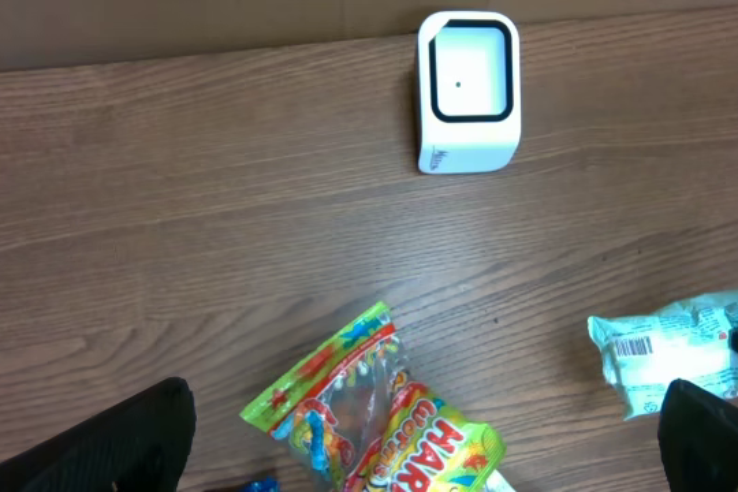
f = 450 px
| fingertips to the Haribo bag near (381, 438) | 26.6 centimeters |
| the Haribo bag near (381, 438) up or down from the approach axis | down |
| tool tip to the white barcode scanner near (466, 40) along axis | 34.2 centimeters |
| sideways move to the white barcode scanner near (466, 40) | 3.8 centimeters to the right |
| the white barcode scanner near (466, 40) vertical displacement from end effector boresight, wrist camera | 6.5 centimeters up |
